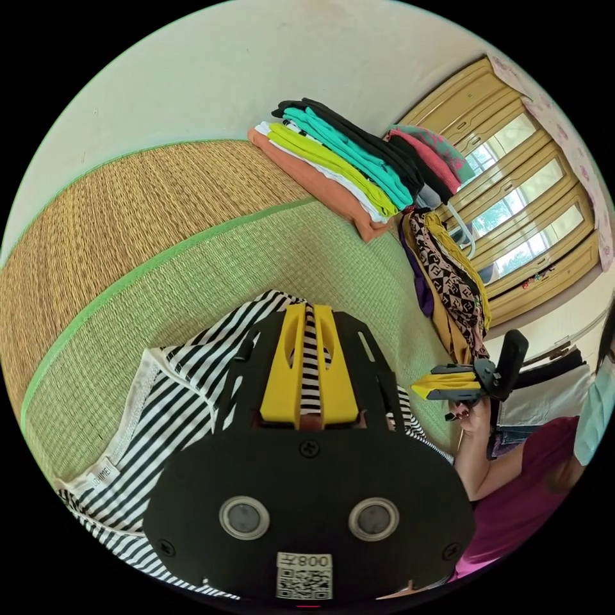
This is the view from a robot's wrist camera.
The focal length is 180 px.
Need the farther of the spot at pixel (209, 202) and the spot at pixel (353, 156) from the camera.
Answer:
The spot at pixel (353, 156)
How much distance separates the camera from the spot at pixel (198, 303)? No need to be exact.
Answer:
17 cm
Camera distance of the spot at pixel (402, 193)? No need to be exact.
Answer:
28 cm
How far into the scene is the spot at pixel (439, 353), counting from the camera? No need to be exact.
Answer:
42 cm
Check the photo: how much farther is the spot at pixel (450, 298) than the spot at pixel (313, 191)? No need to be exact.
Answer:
6 cm
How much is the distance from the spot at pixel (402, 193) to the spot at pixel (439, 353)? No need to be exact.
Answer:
42 cm
